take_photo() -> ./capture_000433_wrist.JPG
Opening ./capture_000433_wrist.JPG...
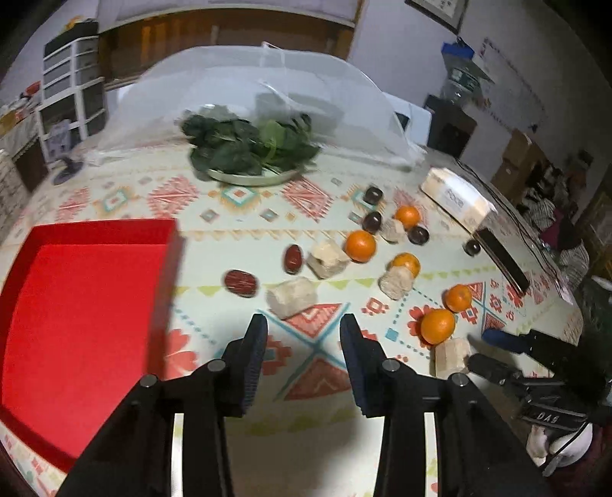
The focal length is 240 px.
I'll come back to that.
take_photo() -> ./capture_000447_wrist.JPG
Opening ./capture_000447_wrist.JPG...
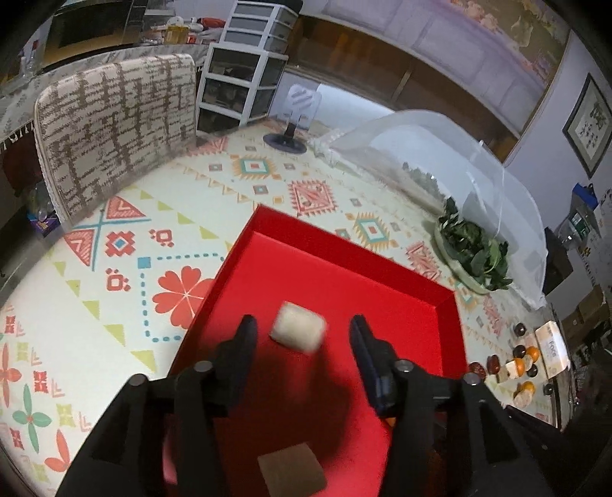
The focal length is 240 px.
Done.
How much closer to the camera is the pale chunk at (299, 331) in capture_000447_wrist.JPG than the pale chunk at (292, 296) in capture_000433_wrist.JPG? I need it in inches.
1.1 inches.
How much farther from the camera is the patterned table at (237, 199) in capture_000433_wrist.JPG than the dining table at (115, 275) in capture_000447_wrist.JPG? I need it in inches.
5.5 inches.
